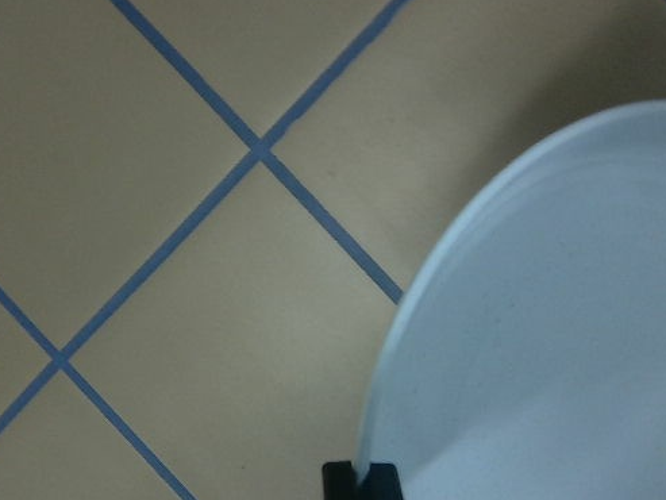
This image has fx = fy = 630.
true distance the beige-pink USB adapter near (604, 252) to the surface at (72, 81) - Can't see any beige-pink USB adapter.
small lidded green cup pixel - Not visible.
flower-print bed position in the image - Not in this picture.
3D dist the surface at (131, 272) to the blue plate near (577, 357) - 13.3 inches.
